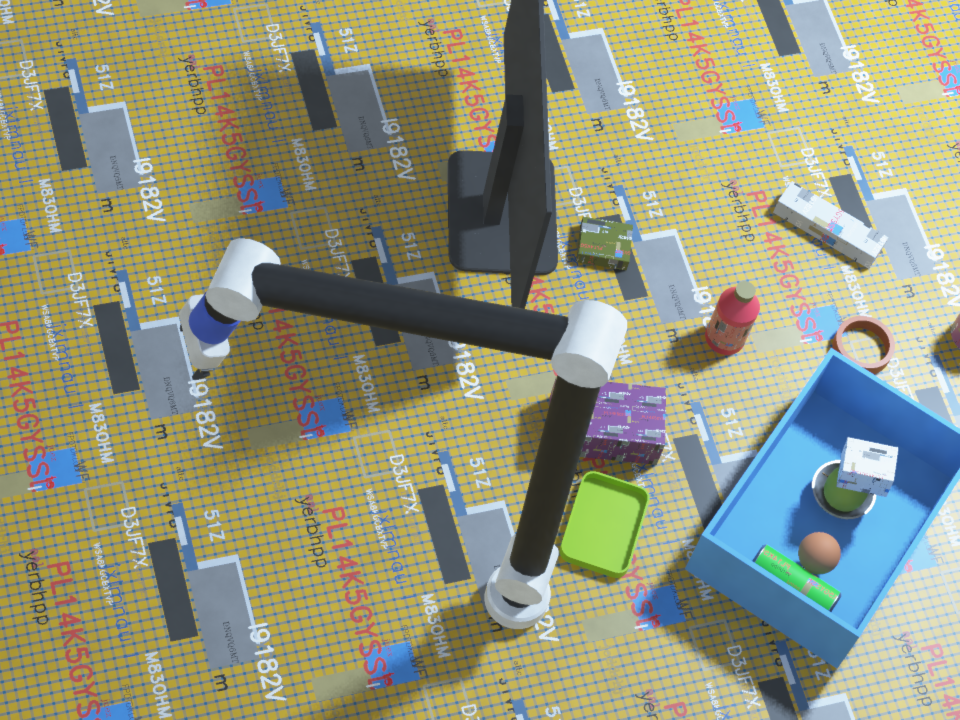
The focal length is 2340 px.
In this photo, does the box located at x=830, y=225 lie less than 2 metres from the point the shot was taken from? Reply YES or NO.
NO

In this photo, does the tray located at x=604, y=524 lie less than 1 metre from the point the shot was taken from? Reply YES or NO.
NO

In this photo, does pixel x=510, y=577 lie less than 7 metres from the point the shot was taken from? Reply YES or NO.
YES

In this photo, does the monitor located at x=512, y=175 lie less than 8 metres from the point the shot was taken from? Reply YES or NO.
YES

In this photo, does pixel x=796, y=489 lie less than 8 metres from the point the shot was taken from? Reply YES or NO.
YES

